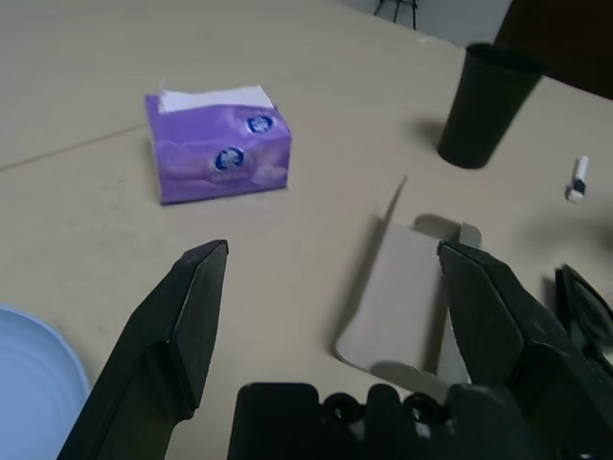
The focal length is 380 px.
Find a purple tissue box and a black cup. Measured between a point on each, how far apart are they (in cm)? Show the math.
Purple tissue box: at (215, 150), depth ≈ 31.0 cm
Black cup: at (501, 76), depth ≈ 35.2 cm
Offset across the image ≈ 26.8 cm
Depth offset = 35.2 − 31.0 = 4.2 cm
Distance = √(offset across the image² + depth offset²) = √(26.8² + 4.2²) = 27.1 cm
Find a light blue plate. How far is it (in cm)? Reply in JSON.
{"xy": [43, 379], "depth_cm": 19.4}
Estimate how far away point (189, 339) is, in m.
0.09
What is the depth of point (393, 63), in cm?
65.2
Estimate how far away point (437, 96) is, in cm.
57.3
